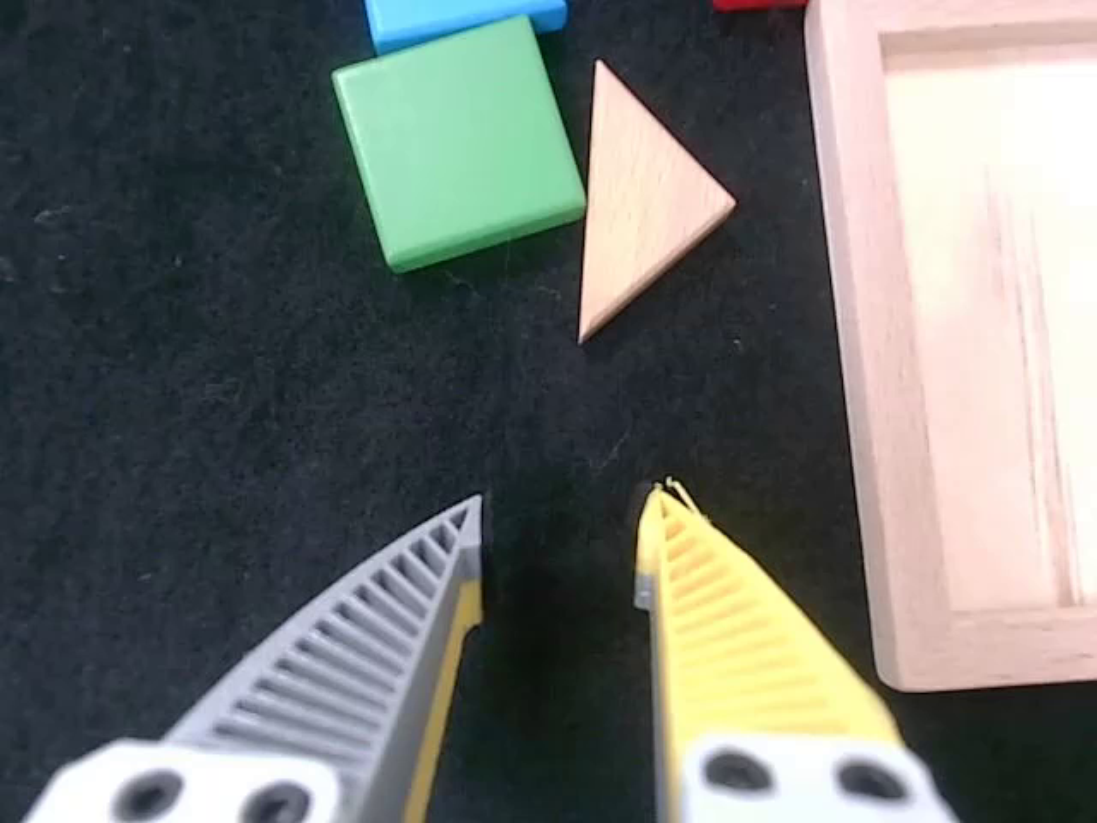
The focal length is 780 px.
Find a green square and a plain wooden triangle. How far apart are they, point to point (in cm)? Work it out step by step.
Green square: at (455, 138), depth: about 13.1 cm
Plain wooden triangle: at (645, 196), depth: about 13.1 cm
Offset in the image plane: about 3.3 cm
Depth offset = 13.1 - 13.1 = 0.0 cm
Total distance = sqrt(offset in the image plane^2 + depth offset^2) = sqrt(3.3^2 + 0.0^2) = 3.3 cm
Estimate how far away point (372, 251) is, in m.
0.14
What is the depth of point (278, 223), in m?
0.14
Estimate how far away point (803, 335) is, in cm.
13.7
